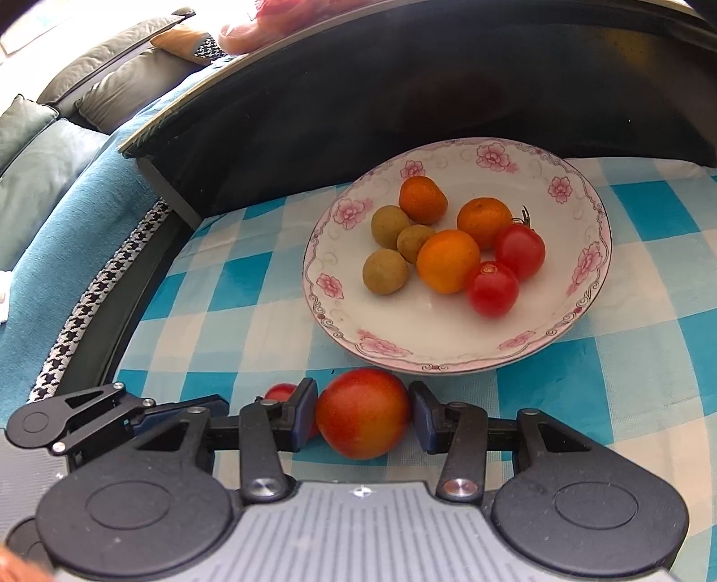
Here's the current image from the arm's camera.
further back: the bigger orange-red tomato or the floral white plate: The floral white plate
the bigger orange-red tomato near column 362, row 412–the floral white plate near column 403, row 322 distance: 7.7 cm
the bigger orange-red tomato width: 3.7 cm
